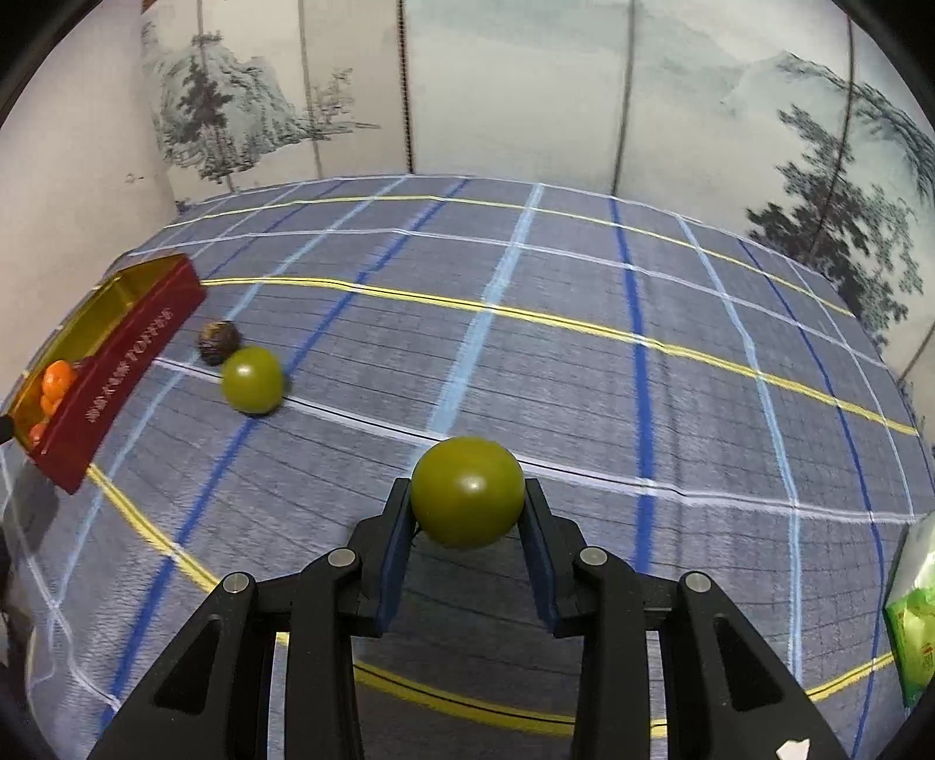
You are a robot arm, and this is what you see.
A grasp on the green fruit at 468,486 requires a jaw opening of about 1.3 inches.
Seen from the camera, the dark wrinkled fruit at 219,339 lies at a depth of 8.1 inches.
